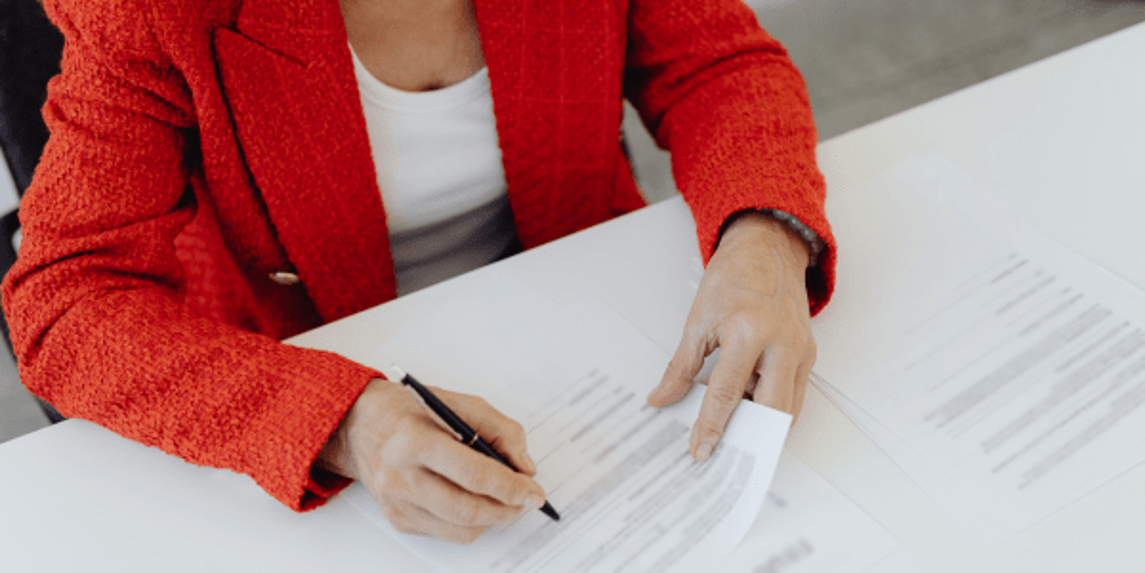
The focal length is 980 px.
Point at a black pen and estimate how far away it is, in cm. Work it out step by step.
Pixel: (460, 428)
Edge pixels: (394, 367), (560, 518)
Size in pixels = √((560 - 394)² + (518 - 367)²) = 224 px
Physical size ≈ 13.0 cm
Depth = focal length × physical size / size in pixels = 980 × 13.0 / 224 = 56.9 cm
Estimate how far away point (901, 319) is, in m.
0.672
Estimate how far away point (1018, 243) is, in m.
0.718
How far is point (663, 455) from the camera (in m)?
0.604
